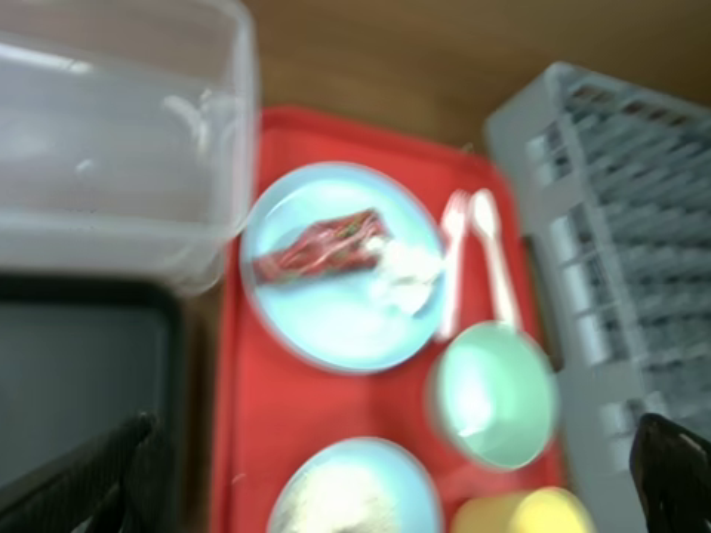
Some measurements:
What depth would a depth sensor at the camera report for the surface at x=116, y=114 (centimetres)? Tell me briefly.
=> Roughly 39.2 cm.
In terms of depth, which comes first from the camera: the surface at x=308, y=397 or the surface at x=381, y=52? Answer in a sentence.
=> The surface at x=308, y=397 is nearer the lens.
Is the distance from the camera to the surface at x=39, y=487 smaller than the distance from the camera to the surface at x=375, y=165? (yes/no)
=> Yes.
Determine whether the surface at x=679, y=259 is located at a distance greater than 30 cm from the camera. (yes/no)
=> Yes.
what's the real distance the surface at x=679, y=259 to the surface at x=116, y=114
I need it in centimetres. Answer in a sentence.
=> It comes to 63.5 cm.
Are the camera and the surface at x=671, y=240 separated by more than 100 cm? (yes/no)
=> No.
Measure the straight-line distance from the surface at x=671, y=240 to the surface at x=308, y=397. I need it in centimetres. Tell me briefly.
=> About 51.8 cm apart.
